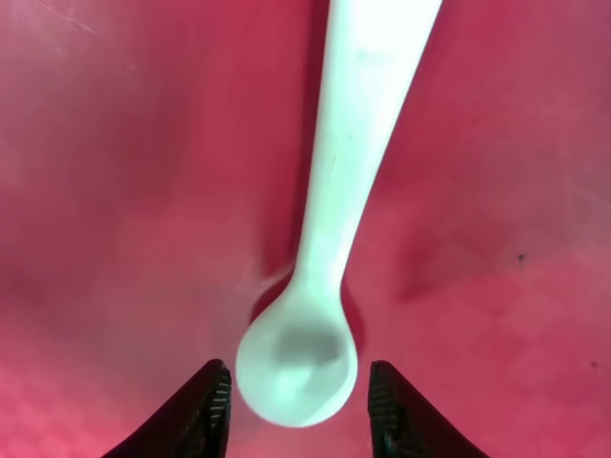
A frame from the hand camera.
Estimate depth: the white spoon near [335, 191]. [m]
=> 0.095
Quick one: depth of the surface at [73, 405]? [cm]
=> 15.1
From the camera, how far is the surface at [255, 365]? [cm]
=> 12.1
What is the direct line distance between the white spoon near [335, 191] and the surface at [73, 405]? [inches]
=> 5.2
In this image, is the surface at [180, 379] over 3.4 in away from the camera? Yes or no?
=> Yes
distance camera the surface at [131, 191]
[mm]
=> 109
